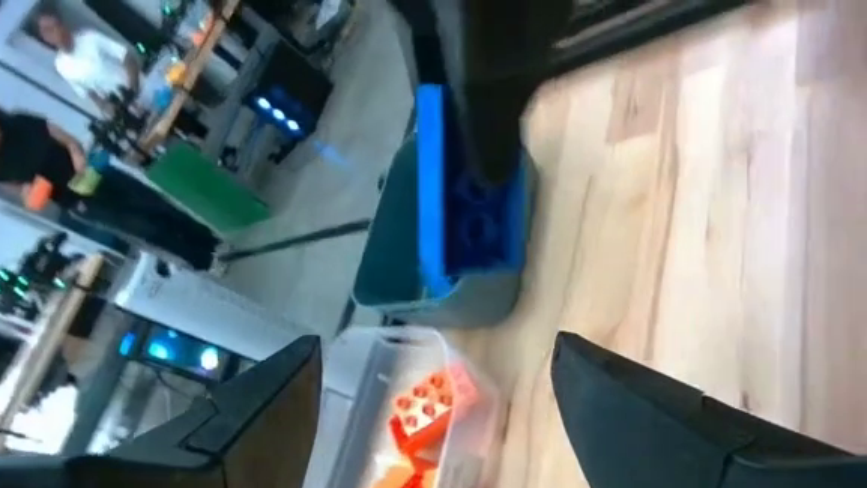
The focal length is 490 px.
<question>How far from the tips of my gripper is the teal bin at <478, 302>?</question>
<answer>292 millimetres.</answer>
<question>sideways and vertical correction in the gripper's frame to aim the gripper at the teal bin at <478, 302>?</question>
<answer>60 millimetres to the right and 100 millimetres down.</answer>
